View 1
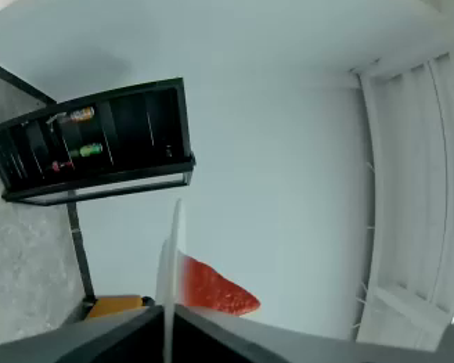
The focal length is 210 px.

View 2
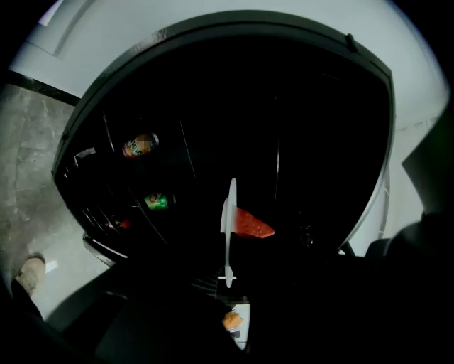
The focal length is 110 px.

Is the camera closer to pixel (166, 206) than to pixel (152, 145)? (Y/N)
N

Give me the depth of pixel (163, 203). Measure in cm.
Approx. 35.5 cm

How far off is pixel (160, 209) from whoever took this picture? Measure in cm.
Approx. 36.1 cm

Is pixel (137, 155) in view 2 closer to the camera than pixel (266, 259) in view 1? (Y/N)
Y

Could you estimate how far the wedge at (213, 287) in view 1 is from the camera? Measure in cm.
Approx. 13.5 cm

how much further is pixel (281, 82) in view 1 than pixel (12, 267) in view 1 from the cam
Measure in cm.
Approx. 104.3 cm

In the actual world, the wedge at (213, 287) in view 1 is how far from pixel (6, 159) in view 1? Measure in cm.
Approx. 132.2 cm

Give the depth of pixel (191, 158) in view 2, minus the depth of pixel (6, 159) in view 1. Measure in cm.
-37.5 cm

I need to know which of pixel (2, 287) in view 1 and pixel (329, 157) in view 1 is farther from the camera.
Pixel (329, 157) in view 1

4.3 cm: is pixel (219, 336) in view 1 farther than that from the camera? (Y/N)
Y

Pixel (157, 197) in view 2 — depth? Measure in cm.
Approx. 36.2 cm

